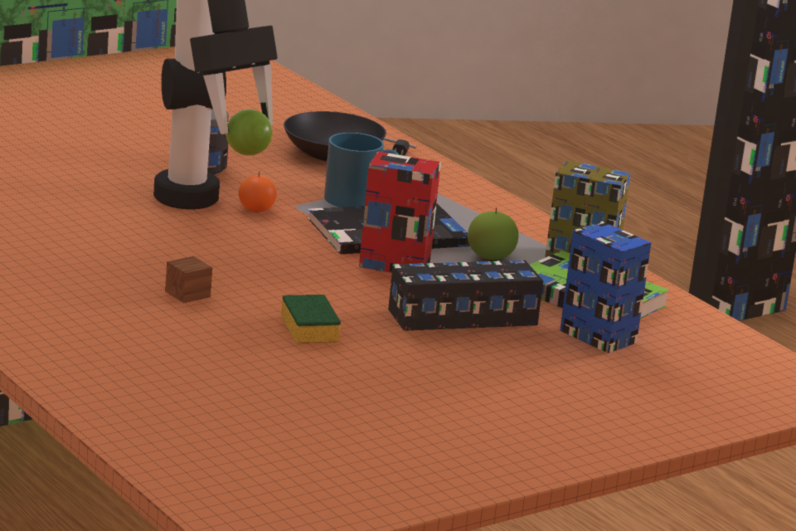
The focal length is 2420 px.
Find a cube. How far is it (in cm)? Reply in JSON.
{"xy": [188, 279], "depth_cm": 355.1}
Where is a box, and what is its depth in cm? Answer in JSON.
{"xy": [465, 294], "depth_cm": 355.1}
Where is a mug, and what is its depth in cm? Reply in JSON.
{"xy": [350, 168], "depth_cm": 395.3}
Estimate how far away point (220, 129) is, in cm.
354.9
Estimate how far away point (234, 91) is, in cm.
448.0
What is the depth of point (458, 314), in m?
3.560
